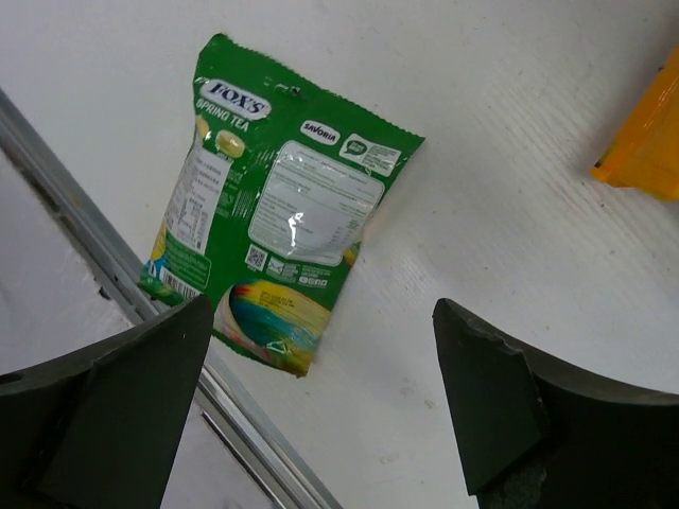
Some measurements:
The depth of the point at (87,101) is 0.285 metres.
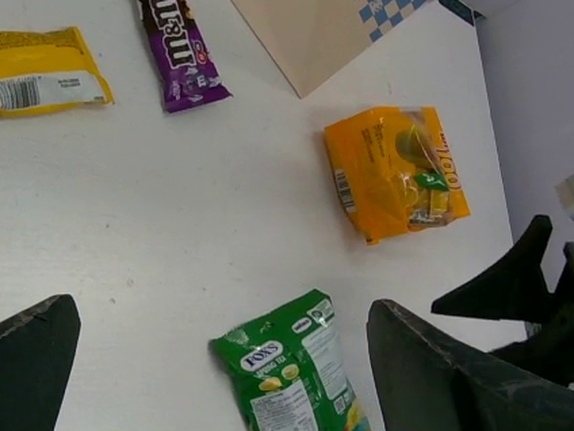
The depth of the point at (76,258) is 0.360 metres.
